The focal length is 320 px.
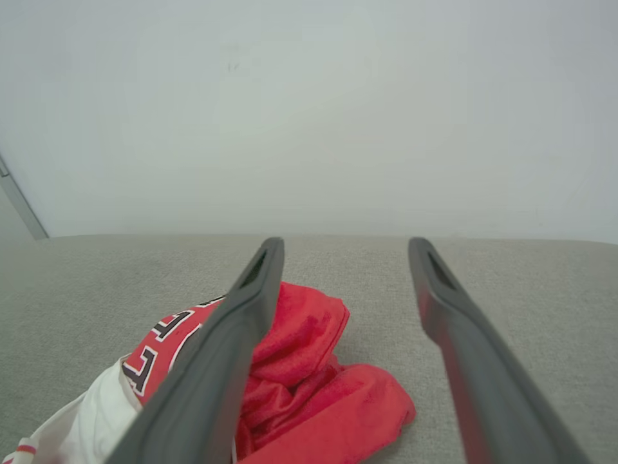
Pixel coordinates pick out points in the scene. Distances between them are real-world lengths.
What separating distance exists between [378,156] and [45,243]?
0.655 meters

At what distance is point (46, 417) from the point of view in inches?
11.01

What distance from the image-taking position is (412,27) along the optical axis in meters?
0.461

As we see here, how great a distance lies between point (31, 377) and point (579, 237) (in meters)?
0.826

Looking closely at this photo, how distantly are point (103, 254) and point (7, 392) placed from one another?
266 mm

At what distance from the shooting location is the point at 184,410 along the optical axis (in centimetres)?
6.0

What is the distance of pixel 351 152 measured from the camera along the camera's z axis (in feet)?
1.899

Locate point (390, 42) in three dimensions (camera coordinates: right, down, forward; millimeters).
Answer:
(127, -297, 479)

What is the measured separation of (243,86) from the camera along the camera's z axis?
0.573m

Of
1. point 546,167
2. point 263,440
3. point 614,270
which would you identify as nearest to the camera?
point 263,440

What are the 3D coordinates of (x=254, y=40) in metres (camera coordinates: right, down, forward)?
(-0.090, -0.320, 0.532)

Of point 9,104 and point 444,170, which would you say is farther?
point 9,104

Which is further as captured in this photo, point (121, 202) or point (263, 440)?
point (121, 202)

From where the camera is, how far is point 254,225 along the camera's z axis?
0.717 metres

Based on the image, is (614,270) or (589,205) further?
(589,205)

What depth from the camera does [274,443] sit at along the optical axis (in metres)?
0.200

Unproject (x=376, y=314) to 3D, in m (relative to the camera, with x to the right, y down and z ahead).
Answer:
(0.070, 0.085, 0.322)

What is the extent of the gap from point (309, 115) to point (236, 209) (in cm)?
26.6

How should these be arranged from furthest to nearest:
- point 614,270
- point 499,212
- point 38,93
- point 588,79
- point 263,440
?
point 38,93
point 499,212
point 588,79
point 614,270
point 263,440

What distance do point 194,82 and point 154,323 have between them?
0.441 metres

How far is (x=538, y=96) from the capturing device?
45.8 cm

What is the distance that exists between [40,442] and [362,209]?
0.536m

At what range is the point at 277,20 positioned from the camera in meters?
0.507
